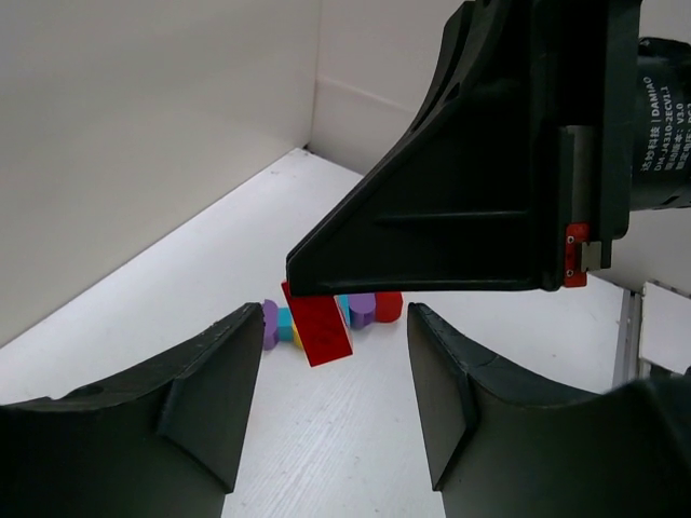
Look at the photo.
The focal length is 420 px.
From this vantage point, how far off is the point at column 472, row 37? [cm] Close to 13.6 cm.
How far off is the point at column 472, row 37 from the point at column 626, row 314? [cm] Just about 72.3 cm.
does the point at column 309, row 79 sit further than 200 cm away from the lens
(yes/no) no
